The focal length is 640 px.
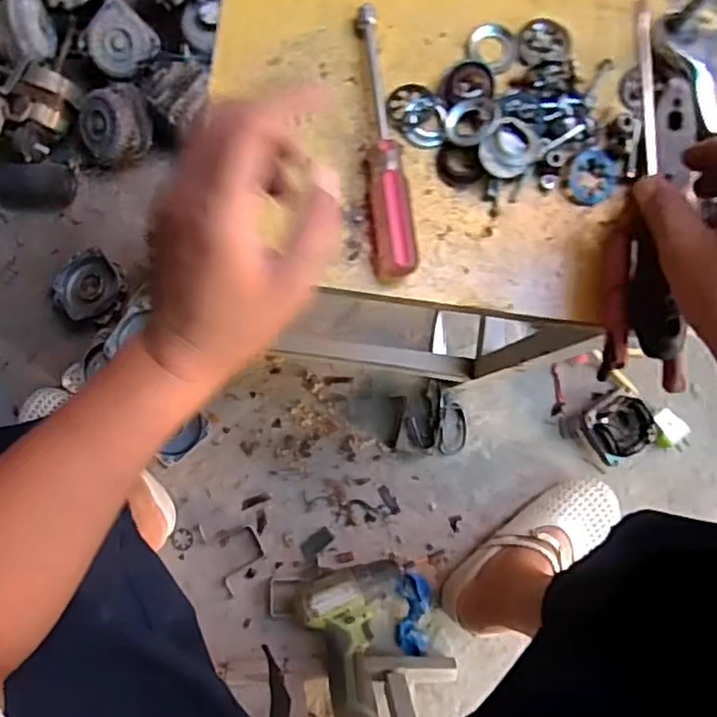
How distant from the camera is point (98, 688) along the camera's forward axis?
365mm

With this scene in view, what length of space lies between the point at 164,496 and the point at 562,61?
0.630 m

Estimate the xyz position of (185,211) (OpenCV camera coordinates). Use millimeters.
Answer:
(-78, -64, 278)

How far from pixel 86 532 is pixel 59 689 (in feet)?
0.422

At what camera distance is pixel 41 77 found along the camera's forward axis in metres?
0.762

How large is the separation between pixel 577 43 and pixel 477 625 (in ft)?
1.936

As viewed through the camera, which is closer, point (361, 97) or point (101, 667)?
point (101, 667)

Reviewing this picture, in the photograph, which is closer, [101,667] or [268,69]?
[101,667]

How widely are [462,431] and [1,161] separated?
0.704m

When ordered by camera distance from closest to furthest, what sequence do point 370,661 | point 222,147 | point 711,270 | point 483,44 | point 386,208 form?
point 222,147, point 711,270, point 386,208, point 483,44, point 370,661

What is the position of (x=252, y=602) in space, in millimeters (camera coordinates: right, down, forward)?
(-139, 317, 794)

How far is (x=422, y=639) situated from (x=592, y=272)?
1.824 feet

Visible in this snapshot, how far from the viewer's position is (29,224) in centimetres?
82.1

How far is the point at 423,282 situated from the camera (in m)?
0.428

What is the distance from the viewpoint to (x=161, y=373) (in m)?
0.301

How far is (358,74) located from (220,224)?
8.56 inches

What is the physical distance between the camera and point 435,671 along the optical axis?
0.812 metres

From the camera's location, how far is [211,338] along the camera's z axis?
30.2 cm

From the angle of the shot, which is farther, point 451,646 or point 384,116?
point 451,646

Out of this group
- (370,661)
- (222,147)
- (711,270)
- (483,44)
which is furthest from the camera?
(370,661)

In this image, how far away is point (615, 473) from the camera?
909 millimetres

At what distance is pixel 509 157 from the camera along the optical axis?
0.428m

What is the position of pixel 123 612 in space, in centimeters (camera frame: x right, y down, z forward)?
(-15.1, 16.4, 37.9)
